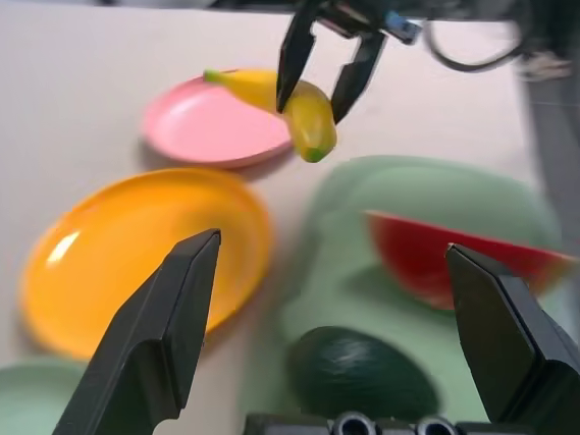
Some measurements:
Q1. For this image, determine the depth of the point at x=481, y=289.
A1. 10.0 cm

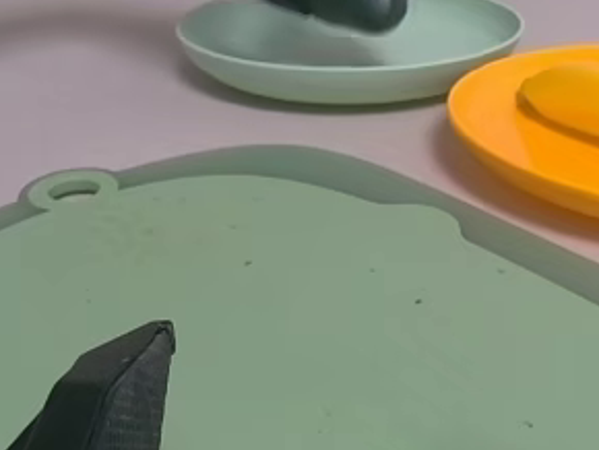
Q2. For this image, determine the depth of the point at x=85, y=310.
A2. 26.1 cm

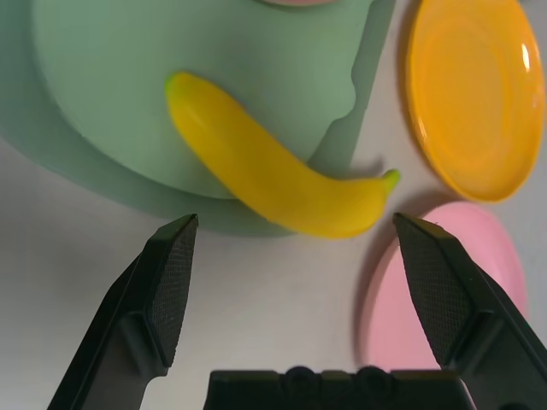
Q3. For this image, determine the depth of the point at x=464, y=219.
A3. 26.9 cm

